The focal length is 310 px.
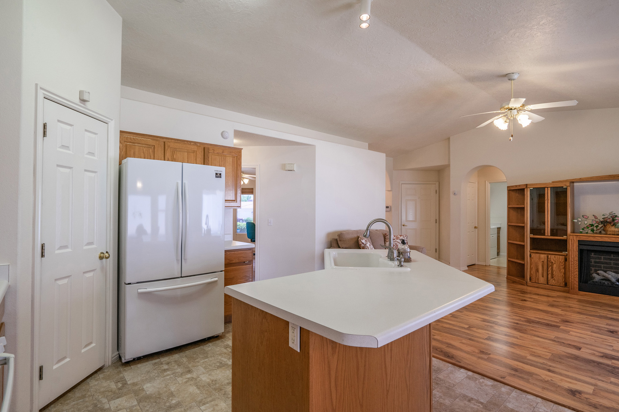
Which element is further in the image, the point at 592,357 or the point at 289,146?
the point at 289,146

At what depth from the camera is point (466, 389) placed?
217 centimetres

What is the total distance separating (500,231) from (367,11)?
796cm

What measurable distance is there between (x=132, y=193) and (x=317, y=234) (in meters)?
3.12

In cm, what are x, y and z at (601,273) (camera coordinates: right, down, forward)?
(422, 99, 459)

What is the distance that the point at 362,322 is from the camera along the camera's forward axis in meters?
0.98

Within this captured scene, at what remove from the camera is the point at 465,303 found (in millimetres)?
1277

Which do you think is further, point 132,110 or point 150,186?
point 132,110

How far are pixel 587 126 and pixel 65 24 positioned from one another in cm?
670

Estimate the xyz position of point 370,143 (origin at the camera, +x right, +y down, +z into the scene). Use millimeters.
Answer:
(1268, -1313, 6550)

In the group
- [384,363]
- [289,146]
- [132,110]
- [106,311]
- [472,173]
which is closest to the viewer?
[384,363]

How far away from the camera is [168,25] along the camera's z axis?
8.10 feet

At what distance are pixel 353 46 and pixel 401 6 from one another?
22.8 inches

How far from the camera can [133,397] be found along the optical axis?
1949 mm

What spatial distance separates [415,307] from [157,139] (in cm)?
300

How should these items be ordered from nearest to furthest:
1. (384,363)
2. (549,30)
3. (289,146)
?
(384,363) → (549,30) → (289,146)

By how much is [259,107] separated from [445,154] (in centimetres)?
462

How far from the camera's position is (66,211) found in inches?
77.4

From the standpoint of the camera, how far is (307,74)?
3.46 metres

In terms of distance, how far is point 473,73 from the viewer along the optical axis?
372 cm

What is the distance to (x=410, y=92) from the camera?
4.17m

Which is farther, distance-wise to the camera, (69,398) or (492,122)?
(492,122)

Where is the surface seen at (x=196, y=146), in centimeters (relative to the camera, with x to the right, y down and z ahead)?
(-128, -68, 347)
